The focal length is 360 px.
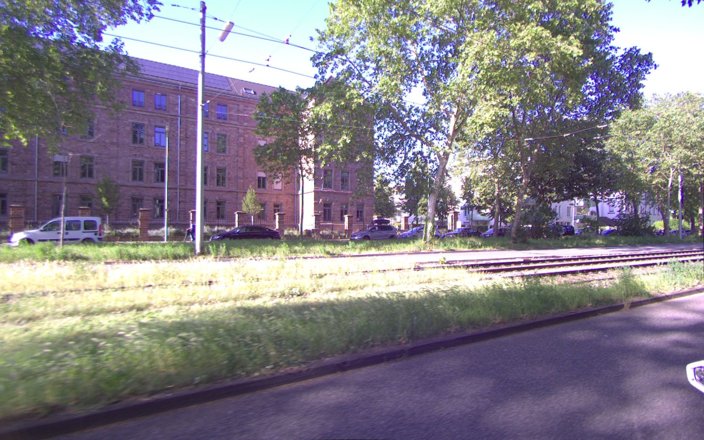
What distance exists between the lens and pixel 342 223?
44.3 metres

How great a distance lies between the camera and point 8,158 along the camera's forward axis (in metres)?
33.0

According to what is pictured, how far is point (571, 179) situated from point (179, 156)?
146 ft

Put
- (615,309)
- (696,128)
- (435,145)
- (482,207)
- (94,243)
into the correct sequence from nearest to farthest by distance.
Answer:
1. (615,309)
2. (94,243)
3. (435,145)
4. (696,128)
5. (482,207)

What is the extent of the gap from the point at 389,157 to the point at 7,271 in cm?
2189

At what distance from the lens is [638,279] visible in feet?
26.8

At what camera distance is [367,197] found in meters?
46.4

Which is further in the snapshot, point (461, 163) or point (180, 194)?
point (180, 194)

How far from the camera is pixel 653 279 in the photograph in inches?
325

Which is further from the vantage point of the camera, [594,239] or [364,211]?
[364,211]

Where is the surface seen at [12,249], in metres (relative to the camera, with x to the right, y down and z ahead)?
(-13.58, 1.04, 14.31)

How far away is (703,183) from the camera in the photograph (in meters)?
49.1

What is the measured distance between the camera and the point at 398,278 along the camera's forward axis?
8.82 metres

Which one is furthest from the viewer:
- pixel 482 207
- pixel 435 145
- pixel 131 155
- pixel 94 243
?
pixel 482 207

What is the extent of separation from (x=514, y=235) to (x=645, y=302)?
23461 mm

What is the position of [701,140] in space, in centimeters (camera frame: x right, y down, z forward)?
(4776, -1083, 4973)

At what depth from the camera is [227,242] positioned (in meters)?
19.0

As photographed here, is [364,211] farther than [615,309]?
Yes

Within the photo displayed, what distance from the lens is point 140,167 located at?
3834cm

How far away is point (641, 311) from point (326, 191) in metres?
38.5

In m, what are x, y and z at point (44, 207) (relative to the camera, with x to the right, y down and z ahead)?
(-29.53, -1.36, 34.37)

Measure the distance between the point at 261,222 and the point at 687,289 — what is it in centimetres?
4136

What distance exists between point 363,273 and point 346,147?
17.8 meters
